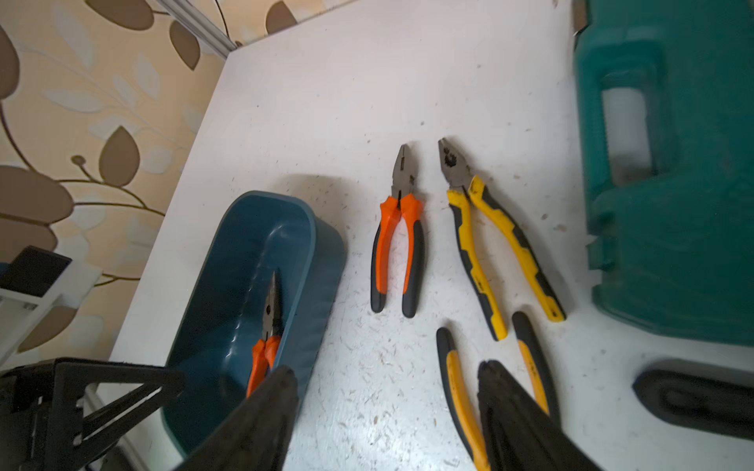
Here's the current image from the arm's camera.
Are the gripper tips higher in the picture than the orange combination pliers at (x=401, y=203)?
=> No.
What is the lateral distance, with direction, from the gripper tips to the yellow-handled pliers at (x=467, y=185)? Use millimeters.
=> Right by 70mm.
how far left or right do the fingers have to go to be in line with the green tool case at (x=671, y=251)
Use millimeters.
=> Right by 140mm.
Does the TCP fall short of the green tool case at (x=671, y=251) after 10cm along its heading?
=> No.
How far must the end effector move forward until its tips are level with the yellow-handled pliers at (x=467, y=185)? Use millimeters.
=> Around 166mm.
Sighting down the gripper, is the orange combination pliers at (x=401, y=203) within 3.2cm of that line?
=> Yes.
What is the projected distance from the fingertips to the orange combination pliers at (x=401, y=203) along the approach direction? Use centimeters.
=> Around 18.0cm.
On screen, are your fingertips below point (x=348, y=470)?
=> No.
